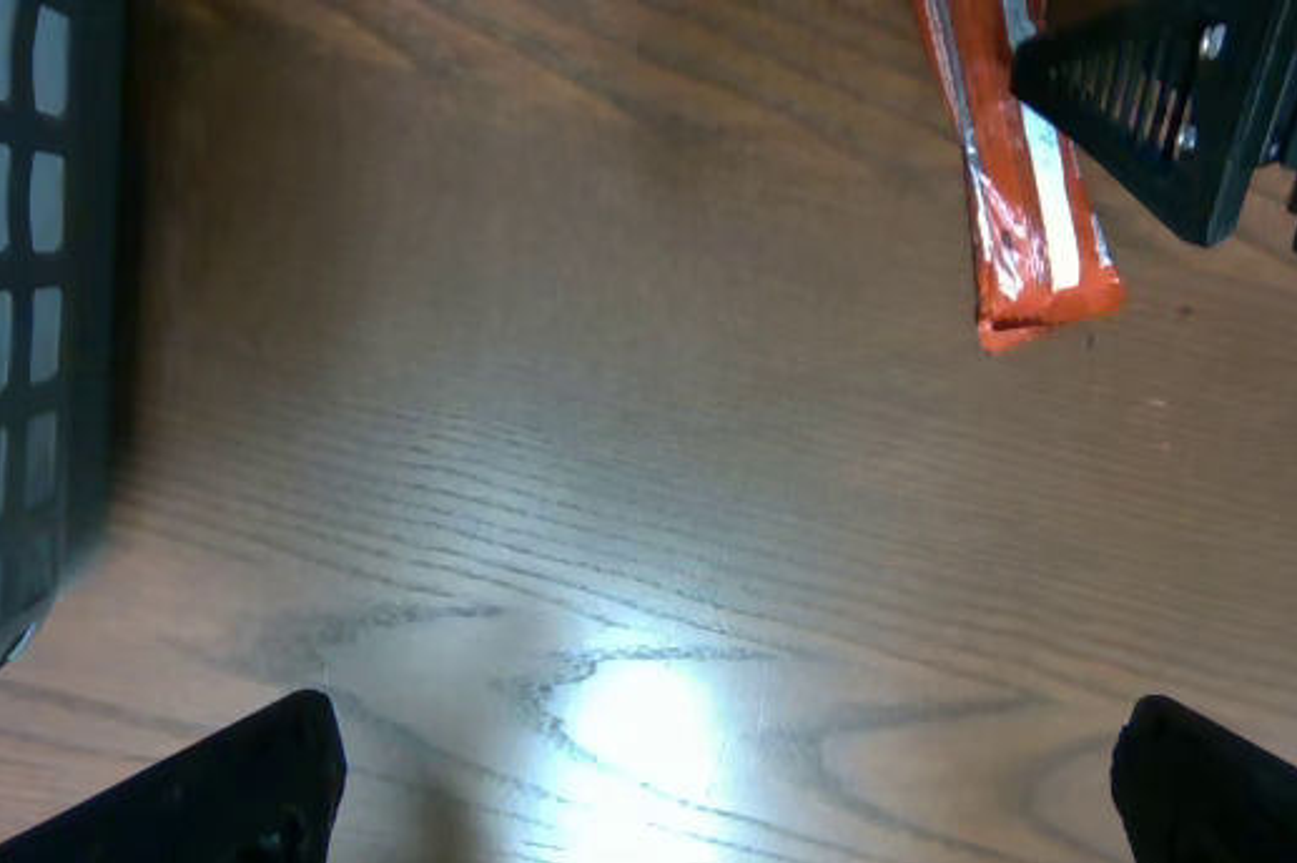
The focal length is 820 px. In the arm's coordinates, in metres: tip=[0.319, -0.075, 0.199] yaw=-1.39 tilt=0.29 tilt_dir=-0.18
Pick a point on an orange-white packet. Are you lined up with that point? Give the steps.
Orange-white packet: pixel (1049, 284)
Going straight down, the gripper lands at: (658, 438)
Error right in the picture ≈ 0.138 m
Error up in the picture ≈ 0.058 m
Picture right, in the arm's axes = (cos(yaw), sin(yaw)) = (cos(-1.39), sin(-1.39)) = (0.180, -0.984)
Picture up, in the arm's axes = (-sin(yaw), cos(yaw)) = (0.984, 0.180)
Move = error right × picture right + error up × picture up = 0.138 × (0.180, -0.984) + 0.058 × (0.984, 0.180) = (0.082, -0.125) m
Goal = tip + move = (0.319, -0.075) + (0.082, -0.125) = (0.401, -0.200) m
Distance to move = √(0.082² + (-0.125)²) = 0.149 m
Lined up (within 0.02 m)? 0.149 ≥ 0.02, so no
